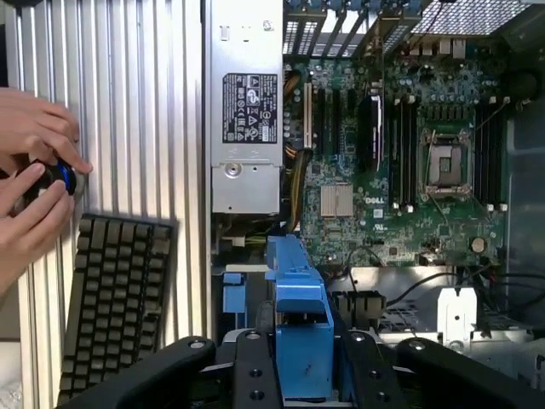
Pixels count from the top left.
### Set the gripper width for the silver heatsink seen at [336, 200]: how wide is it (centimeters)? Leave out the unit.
4.3

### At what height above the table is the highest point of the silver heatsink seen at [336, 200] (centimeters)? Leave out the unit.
2.4

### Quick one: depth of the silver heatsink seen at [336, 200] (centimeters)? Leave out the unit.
46.0

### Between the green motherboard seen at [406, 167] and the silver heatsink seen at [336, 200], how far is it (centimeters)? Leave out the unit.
10.6

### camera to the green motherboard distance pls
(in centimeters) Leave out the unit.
45.8

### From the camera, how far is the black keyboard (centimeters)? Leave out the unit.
44.5

